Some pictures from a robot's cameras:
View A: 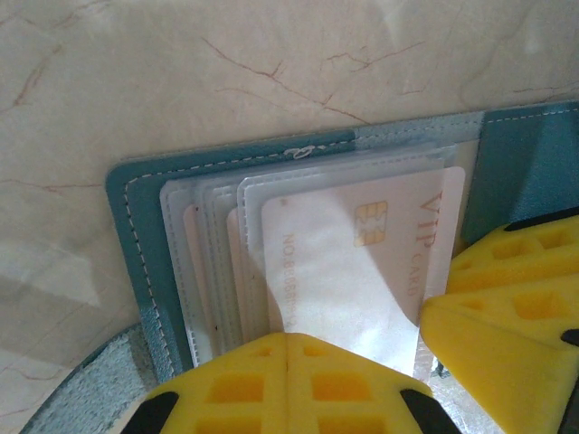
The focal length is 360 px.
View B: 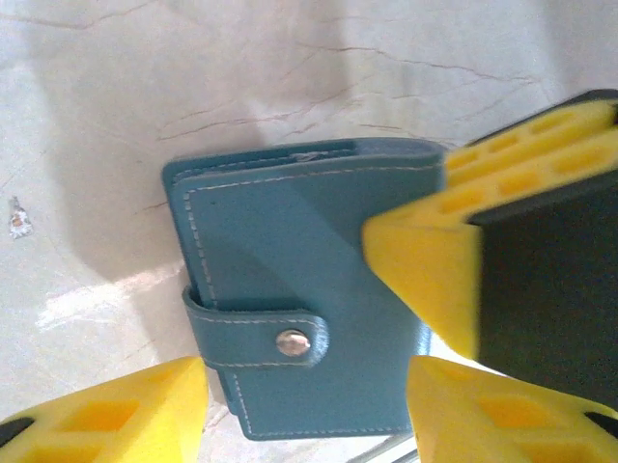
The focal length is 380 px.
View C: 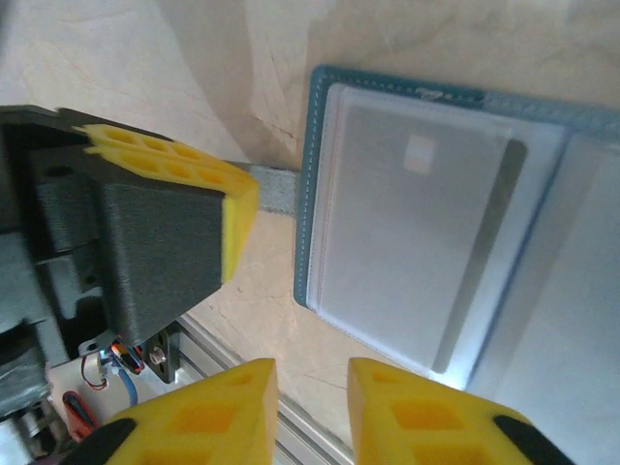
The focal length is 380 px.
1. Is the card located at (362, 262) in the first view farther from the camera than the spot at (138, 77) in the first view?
Yes.
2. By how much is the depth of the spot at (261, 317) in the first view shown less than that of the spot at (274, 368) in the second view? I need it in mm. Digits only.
34
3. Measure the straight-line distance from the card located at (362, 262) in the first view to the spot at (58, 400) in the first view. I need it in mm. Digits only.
75
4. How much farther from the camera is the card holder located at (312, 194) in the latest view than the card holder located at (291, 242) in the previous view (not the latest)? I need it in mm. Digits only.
46
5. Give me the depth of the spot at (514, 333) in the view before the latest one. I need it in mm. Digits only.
77
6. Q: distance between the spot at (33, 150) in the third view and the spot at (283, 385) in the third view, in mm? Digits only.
172
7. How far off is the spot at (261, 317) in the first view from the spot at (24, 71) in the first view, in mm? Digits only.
70
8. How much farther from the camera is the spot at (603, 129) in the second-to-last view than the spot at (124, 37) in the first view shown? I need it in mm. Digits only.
21
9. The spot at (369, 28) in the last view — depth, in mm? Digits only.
119
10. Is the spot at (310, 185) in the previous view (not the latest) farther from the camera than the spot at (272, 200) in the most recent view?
No.
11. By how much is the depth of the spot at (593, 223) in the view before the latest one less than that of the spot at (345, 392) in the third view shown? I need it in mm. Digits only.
126
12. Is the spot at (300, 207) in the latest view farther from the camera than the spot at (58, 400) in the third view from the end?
Yes.
